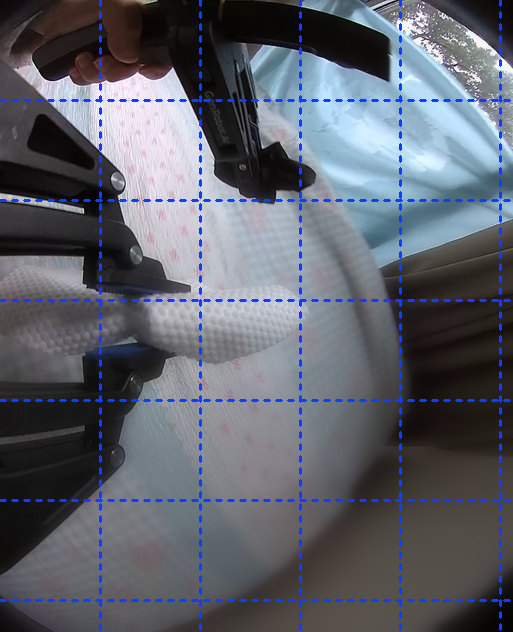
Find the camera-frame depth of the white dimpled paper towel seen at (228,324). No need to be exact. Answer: Maybe 10 centimetres.
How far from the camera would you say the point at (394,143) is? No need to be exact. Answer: Estimated at 50 centimetres.
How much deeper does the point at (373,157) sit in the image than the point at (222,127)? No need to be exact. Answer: Around 48 centimetres deeper.
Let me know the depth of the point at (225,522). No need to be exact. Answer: Somewhere near 23 centimetres.
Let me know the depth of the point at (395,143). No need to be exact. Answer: It's about 50 centimetres away.
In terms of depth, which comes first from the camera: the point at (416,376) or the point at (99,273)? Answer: The point at (99,273) sits closer.
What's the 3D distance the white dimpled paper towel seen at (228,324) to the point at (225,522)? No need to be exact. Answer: I get 29 centimetres.
